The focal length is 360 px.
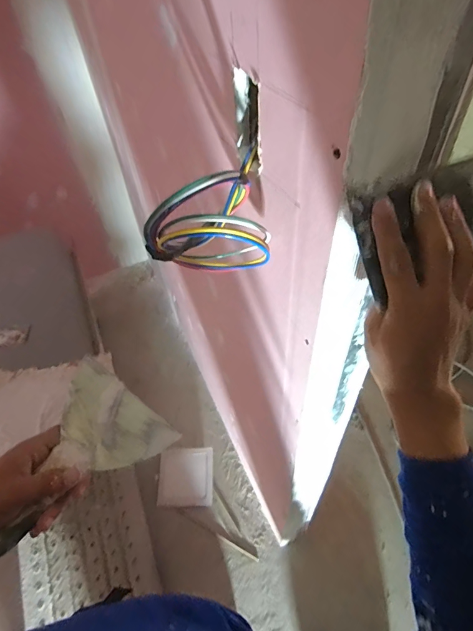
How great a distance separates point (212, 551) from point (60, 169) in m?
2.010

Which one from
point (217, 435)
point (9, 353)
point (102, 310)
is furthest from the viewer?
point (102, 310)

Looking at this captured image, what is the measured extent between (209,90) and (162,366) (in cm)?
169.8

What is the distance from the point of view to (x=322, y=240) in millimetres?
288

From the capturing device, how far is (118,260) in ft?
7.903

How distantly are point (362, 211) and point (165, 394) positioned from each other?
1.771m

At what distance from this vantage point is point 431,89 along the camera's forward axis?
22.1cm

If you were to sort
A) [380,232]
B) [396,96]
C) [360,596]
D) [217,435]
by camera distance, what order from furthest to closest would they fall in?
[217,435]
[360,596]
[380,232]
[396,96]

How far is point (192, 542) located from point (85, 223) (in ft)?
6.003

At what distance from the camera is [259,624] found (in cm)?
115.6

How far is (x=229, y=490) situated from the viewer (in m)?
1.443

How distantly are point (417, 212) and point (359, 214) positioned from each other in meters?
0.045

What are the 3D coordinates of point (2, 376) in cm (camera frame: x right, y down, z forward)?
(-82.8, 21.6, 126.3)

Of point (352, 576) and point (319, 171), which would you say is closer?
point (319, 171)

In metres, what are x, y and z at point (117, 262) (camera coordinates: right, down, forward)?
(-0.809, -0.357, 2.413)

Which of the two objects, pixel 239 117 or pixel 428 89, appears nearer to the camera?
pixel 428 89

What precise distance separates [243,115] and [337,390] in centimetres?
36.1

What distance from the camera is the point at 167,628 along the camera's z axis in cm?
33.6

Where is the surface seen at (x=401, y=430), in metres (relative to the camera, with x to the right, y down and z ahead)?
(0.138, 0.096, 0.298)

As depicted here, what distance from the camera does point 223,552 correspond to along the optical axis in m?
1.319

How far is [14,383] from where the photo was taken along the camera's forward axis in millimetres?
1268

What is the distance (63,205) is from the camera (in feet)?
6.815
